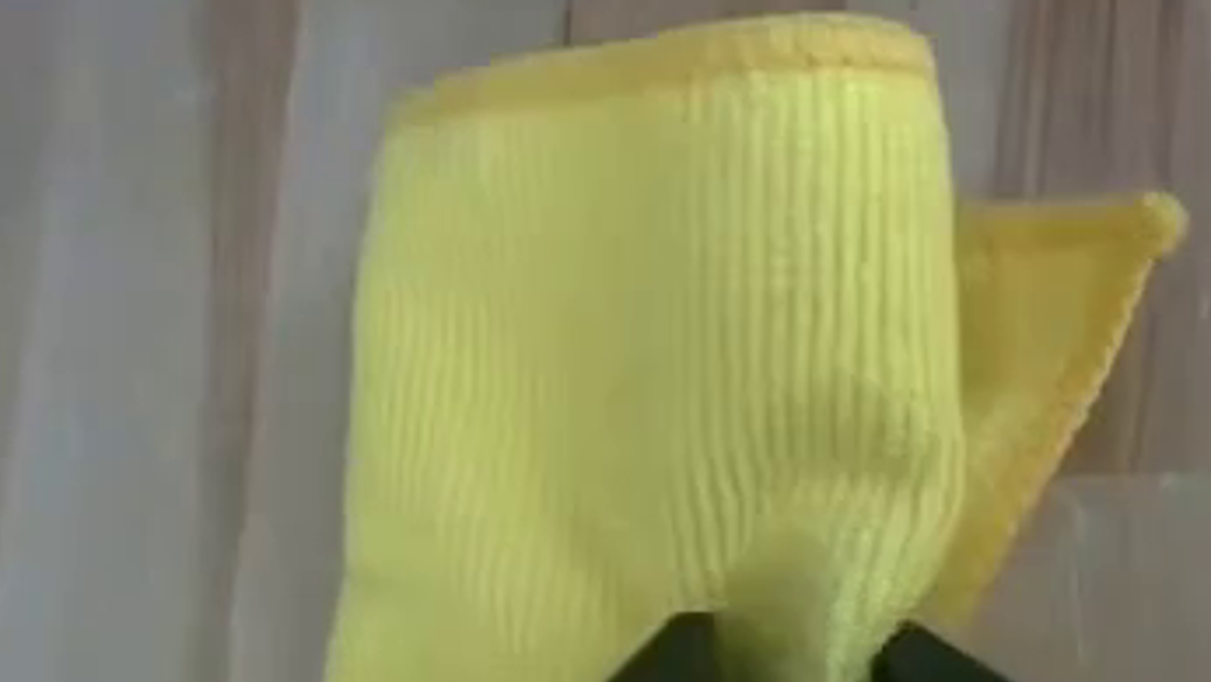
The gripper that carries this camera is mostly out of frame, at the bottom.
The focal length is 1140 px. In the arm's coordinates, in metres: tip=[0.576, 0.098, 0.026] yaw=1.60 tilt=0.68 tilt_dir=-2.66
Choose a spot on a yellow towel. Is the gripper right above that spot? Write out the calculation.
Yellow towel: pixel (733, 365)
Where the gripper would land: (819, 666)
Gap right in the image: about -0.005 m
Gap up in the image: about 0.028 m
Image right, in the arm's axes = (cos(yaw), sin(yaw)) = (cos(1.60), sin(1.60)) = (-0.029, 1.000)
Image up, in the arm's axes = (-sin(yaw), cos(yaw)) = (-1.000, -0.029)
Move = gap right * image right + gap up * image up = -0.005 * (-0.029, 1.000) + 0.028 * (-1.000, -0.029) = (-0.028, -0.006) m
Goal = tip + move = (0.576, 0.098) + (-0.028, -0.006) = (0.548, 0.092) m
Length of the move = sqrt((-0.028)^2 + (-0.006)^2) = 0.029 m
Lined up (within 0.02 m)? 0.029 >= 0.02, so no
